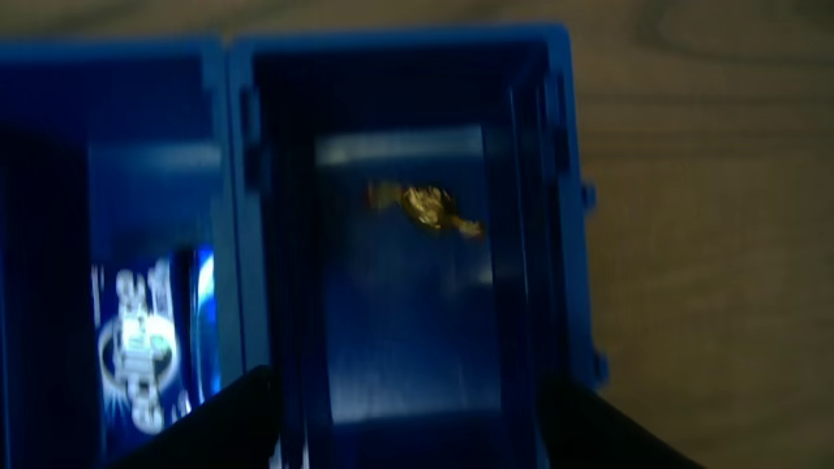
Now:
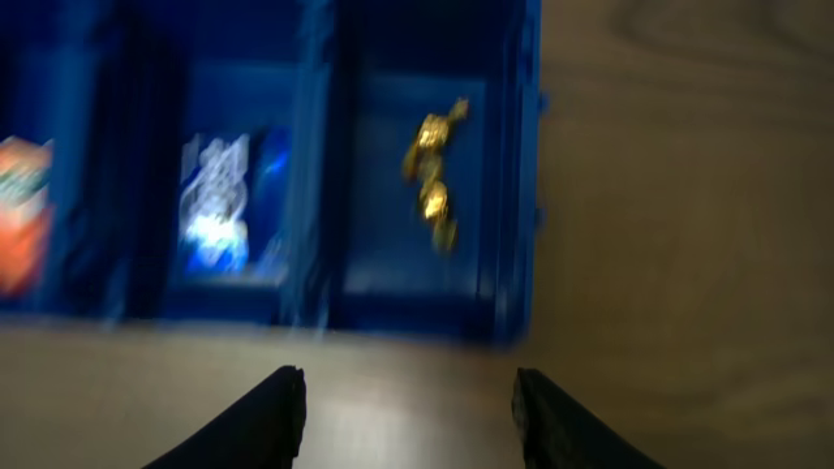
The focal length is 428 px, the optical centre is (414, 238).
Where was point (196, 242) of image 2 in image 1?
[126, 410]
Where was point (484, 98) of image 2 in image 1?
[482, 147]
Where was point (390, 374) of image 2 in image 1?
out of view
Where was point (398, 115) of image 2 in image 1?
[372, 186]
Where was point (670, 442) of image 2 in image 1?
out of view
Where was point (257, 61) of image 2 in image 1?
[172, 140]
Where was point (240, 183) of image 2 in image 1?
[169, 324]
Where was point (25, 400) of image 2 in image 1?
out of view
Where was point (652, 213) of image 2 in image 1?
[707, 265]
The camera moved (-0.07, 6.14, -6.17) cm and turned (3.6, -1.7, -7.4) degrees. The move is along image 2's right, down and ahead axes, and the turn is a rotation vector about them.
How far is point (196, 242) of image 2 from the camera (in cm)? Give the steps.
In image 1: (126, 410)
Lens distortion: small
Without the rotation = (126, 410) rotated by (-3.6, 1.7, 7.4) degrees = (116, 400)
Disparity in y = 400 − 242 = 158 px
Pixels from centre = 400 − 238 = 162 px
Depth = (focal length × move down − pixels from centre × move ahead) / disparity = (428 × 6.14 − 162 × (-6.17)) / 158 = (2627.92 − (-999.54)) / 158 = 3627.46 / 158 = 23.0 cm
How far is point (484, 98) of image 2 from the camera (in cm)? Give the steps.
In image 1: (482, 147)
Lens distortion: small
Without the rotation = (482, 147) rotated by (-3.6, 1.7, 7.4) degrees = (504, 185)
Disparity in y = 185 − 98 = 87 px
Pixels from centre = 185 − 238 = -53 px
Depth = (focal length × move down − pixels from centre × move ahead) / disparity = (428 × 6.14 − (-53) × (-6.17)) / 87 = (2627.92 − 327.01) / 87 = 2300.91 / 87 = 26.4 cm
